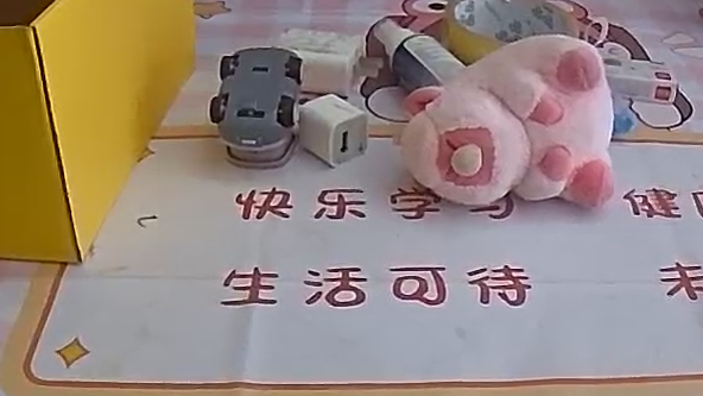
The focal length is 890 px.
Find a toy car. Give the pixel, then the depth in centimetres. (258, 104), 44 cm
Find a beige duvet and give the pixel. No beige duvet visible.
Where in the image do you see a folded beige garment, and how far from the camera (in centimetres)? Not in this picture.
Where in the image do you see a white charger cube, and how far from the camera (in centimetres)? (335, 130), 45 cm
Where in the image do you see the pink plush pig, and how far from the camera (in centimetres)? (511, 139), 41 cm
